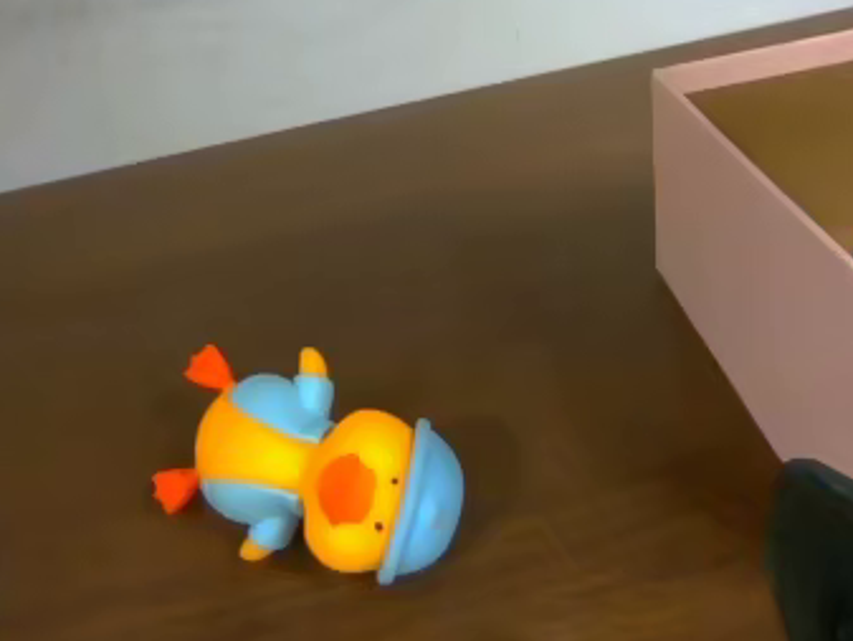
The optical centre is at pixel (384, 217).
Determine the vector, in cm, from the camera's origin to the orange-and-blue duck, with components along x right, y down, z forward. [-0.9, 8.6, 27.0]
